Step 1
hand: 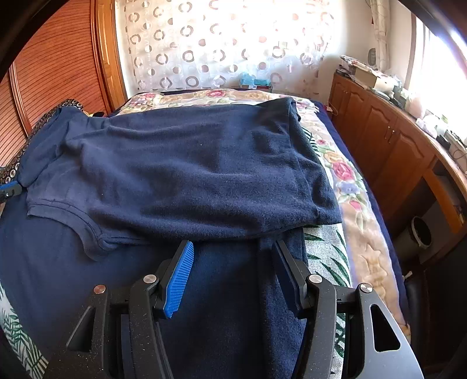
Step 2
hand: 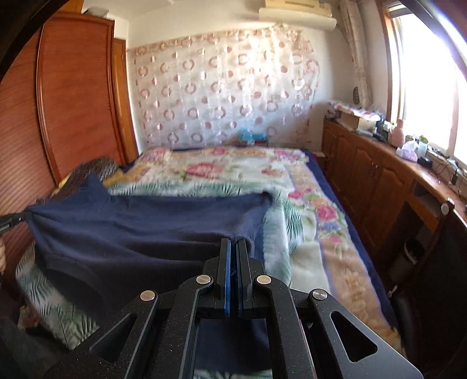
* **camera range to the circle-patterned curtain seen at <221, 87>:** 1690 millimetres.
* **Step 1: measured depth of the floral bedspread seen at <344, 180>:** 560 millimetres.
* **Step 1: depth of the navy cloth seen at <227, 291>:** 113 millimetres.
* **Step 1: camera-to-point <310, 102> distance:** 1079 millimetres.
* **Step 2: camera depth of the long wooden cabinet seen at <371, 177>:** 998 millimetres.
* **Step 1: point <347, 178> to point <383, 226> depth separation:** 133 millimetres.
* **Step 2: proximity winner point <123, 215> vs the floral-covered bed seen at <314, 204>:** Point <123, 215>.
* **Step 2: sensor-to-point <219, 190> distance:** 431 millimetres.
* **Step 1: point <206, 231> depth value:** 136 millimetres.
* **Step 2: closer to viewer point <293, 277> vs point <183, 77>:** Point <293, 277>.
